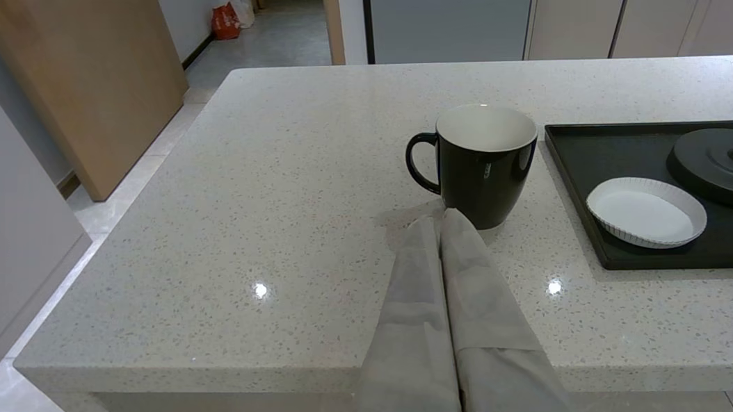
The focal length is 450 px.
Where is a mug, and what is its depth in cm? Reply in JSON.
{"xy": [483, 163], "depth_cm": 38.3}
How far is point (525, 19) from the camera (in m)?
1.707
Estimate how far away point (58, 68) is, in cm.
177.9
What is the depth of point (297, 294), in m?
0.394
